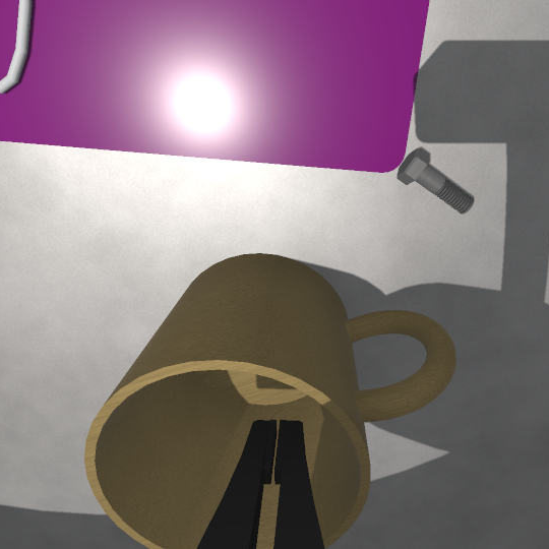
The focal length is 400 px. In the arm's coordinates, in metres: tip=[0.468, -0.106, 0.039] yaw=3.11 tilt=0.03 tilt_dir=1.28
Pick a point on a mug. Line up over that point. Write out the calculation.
Mug: pixel (210, 414)
Where the gripper would land: (289, 332)
Gap right in the image ≈ -0.037 m
Gap up in the image ≈ -0.036 m
Image right, in the arm's axes = (cos(yaw), sin(yaw)) = (cos(3.11), sin(3.11)) = (-1.000, 0.032)
Image up, in the arm's axes = (-sin(yaw), cos(yaw)) = (-0.032, -1.000)
Move = gap right * image right + gap up * image up = -0.037 * (-1.000, 0.032) + (-0.036) * (-0.032, -1.000) = (0.038, 0.035) m
New position = tip + move = (0.468, -0.106) + (0.038, 0.035) = (0.506, -0.071) m
Length of the move = sqrt(0.038^2 + 0.035^2) = 0.052 m
Lined up before moving (within 0.02 m)? 0.052 >= 0.02, so no
